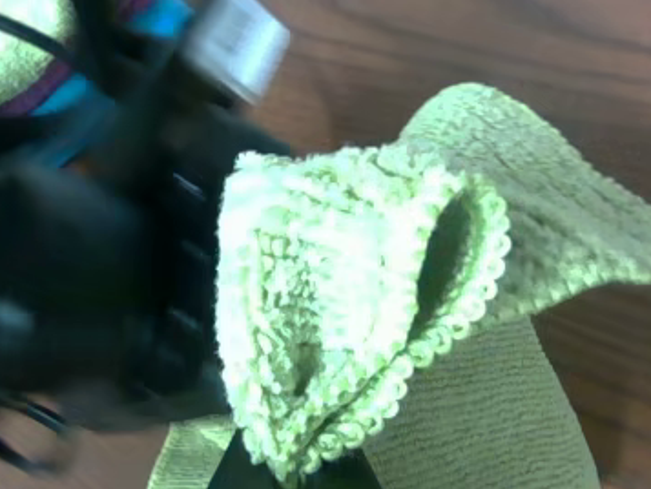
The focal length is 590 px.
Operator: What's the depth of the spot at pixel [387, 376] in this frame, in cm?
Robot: 8.4 centimetres
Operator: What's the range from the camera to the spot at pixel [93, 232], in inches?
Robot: 4.9 inches
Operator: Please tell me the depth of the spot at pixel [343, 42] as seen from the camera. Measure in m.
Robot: 0.316 metres
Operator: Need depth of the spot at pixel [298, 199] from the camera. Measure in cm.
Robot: 8.9 centimetres
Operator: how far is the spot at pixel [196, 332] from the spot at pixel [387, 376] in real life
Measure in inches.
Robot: 2.3 inches
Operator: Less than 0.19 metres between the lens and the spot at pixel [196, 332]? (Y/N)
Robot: Y
